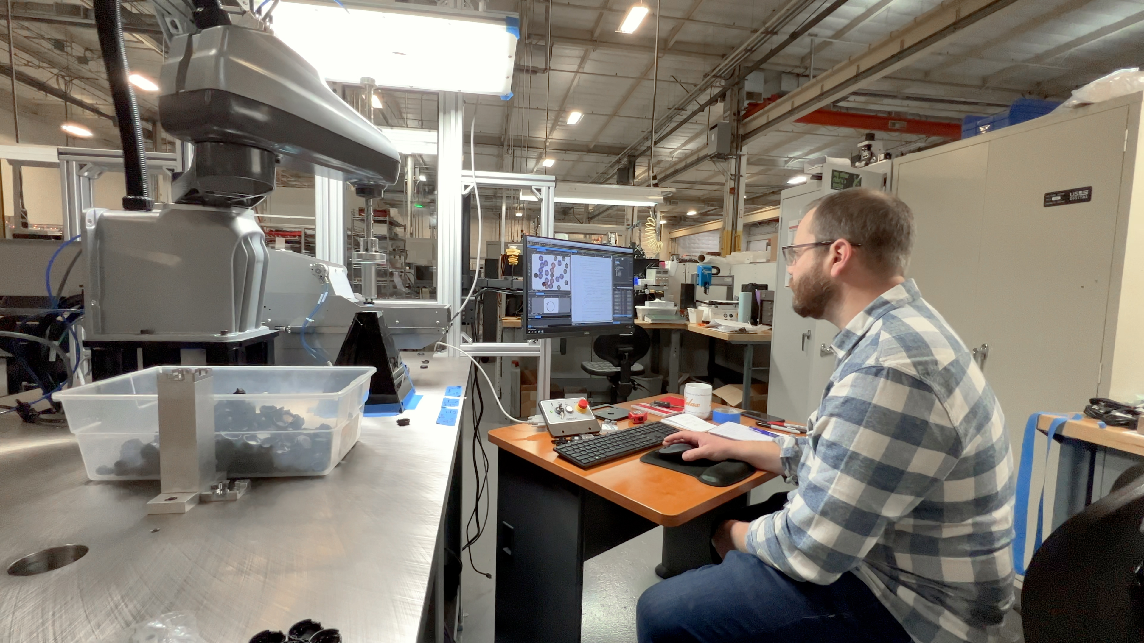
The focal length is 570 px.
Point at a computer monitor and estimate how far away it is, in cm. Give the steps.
Location: (577, 288)
Endpoints: (524, 279), (633, 300)
Size in pixels = sqrt((633 - 524)^2 + (300 - 279)^2) = 111 px
Real size: about 41.5 cm
Distance = focal length * real size / size in pixels = 570 * 41.5 / 111 = 213.1 cm
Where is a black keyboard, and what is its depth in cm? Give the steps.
Location: (615, 444)
Endpoints: (556, 452), (679, 429)
Size in pixels = sqrt((679 - 556)^2 + (452 - 429)^2) = 125 px
Real size: about 36.6 cm
Distance = focal length * real size / size in pixels = 570 * 36.6 / 125 = 166.9 cm
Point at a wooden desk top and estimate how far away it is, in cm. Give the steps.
Location: (628, 476)
Endpoints: (489, 439), (775, 476)
Size in pixels = sqrt((775 - 489)^2 + (476 - 439)^2) = 288 px
Real size: about 75.2 cm
Distance = focal length * real size / size in pixels = 570 * 75.2 / 288 = 148.8 cm
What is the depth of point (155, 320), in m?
1.34
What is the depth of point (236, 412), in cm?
117.6
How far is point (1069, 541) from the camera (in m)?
1.12
